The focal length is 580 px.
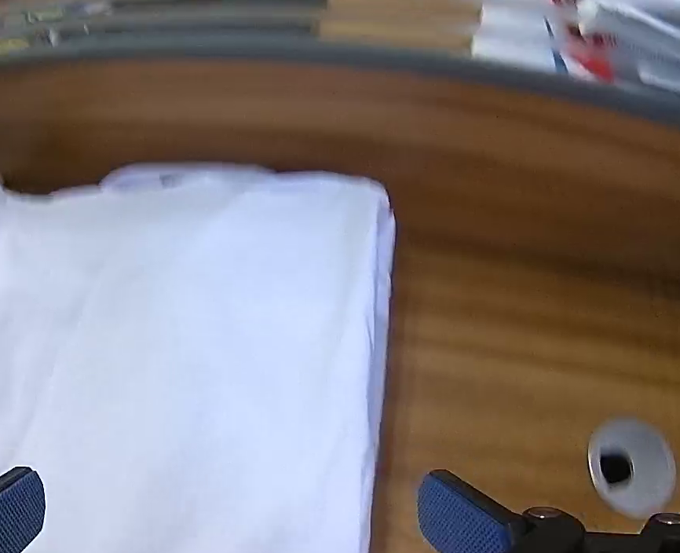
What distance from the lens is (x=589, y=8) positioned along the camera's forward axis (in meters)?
0.281

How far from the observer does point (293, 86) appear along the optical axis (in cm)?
35.0

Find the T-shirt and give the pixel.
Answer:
(154, 375)

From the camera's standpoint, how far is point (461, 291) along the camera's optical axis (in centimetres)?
40.1

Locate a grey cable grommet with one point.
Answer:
(630, 465)

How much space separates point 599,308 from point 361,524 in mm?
244

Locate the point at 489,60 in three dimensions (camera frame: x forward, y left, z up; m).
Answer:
(0.314, -0.089, 0.125)

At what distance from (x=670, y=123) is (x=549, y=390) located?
0.598 feet

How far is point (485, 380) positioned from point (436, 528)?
0.792 ft

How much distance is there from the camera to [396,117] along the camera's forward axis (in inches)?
13.83

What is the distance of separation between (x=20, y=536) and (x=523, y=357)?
0.322 m

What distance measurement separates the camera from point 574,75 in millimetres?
306

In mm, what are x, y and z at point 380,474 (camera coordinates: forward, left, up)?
(310, -24, -109)

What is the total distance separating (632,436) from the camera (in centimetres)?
31.6

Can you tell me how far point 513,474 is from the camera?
30.9cm

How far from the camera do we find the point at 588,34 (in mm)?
290

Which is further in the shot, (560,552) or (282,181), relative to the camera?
(282,181)

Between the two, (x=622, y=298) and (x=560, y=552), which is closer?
(x=560, y=552)
